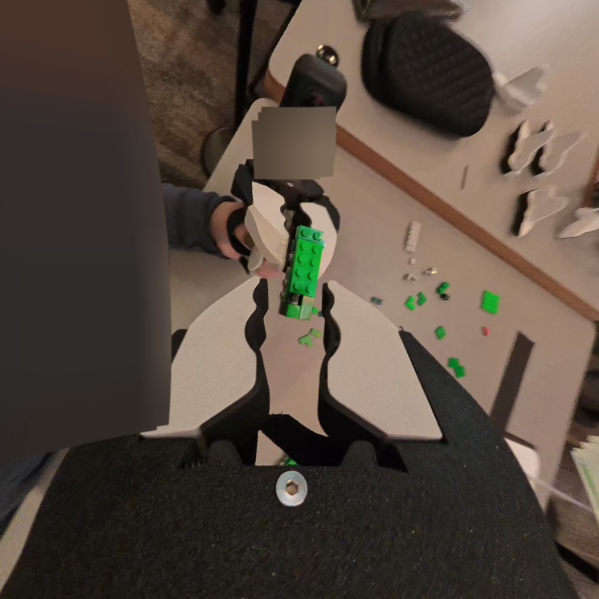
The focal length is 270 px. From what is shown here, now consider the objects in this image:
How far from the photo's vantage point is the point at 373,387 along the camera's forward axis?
0.241 ft

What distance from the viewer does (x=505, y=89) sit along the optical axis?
0.444 metres

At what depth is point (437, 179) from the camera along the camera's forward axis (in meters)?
0.417

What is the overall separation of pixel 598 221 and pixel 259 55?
122.0 centimetres

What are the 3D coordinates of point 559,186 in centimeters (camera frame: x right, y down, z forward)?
(46.5, -20.3, 49.3)

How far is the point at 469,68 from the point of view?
39.1cm

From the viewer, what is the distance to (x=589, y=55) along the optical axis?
1.739 feet

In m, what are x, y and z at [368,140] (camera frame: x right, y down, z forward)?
(0.098, -0.224, 0.386)

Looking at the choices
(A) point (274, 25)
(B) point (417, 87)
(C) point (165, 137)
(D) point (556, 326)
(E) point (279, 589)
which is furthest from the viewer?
(A) point (274, 25)

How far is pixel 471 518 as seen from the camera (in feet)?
0.152

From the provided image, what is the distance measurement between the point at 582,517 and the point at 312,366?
6.961ft

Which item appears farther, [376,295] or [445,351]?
[445,351]

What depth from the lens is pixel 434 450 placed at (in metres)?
0.060

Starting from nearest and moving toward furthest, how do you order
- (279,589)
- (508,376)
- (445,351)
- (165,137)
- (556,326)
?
(279,589) < (445,351) < (508,376) < (556,326) < (165,137)

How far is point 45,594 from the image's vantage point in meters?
0.037

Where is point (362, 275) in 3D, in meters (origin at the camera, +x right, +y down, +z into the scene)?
(0.095, -0.036, 0.409)

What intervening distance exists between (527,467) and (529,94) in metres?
0.630

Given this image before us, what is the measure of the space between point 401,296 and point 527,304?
26.6cm

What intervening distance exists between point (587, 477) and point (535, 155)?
481 mm

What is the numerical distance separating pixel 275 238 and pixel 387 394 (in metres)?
0.126

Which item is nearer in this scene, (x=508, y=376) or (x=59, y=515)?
(x=59, y=515)

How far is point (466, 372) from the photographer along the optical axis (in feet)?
1.493
